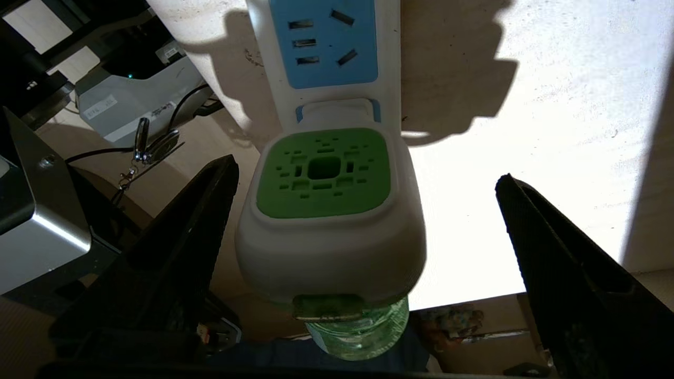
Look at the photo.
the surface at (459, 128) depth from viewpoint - 170 millimetres
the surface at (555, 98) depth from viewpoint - 151 millimetres
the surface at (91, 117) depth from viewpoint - 742 millimetres
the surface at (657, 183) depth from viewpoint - 180 millimetres
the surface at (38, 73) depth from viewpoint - 335 millimetres
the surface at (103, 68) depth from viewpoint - 683 millimetres
